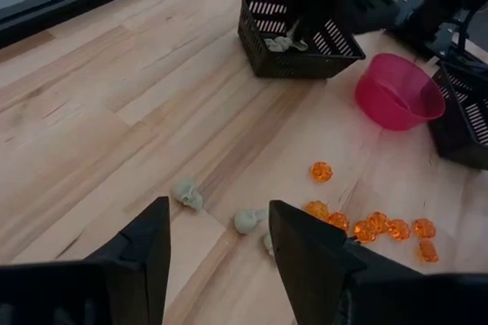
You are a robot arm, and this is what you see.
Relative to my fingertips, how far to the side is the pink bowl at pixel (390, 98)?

Right 9.0 inches

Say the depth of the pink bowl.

15.1 inches

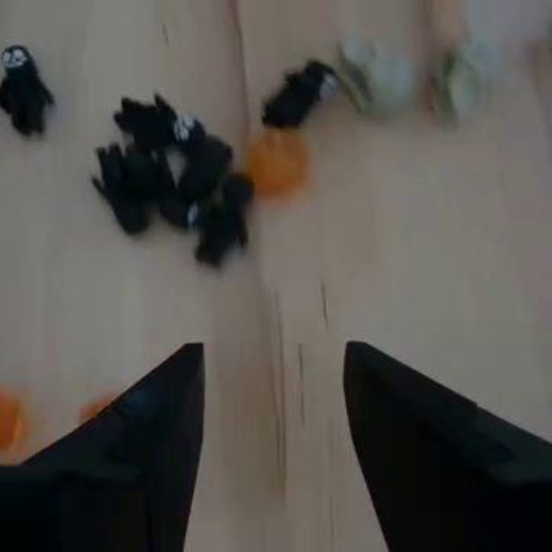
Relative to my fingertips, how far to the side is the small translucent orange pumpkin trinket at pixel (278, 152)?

Right 0.4 inches

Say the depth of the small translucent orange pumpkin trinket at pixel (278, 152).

7.1 inches

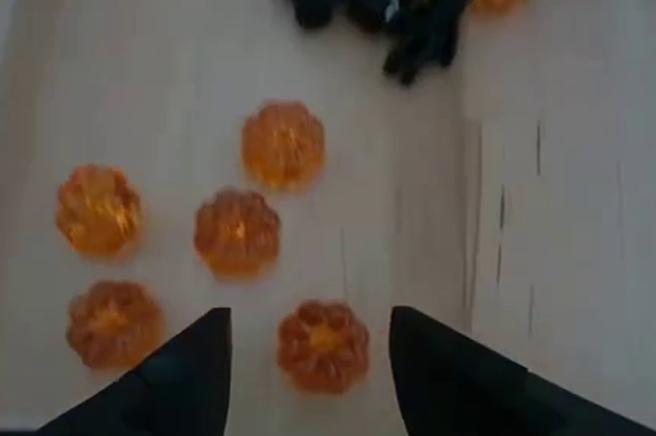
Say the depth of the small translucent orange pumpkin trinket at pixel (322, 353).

4.9 inches

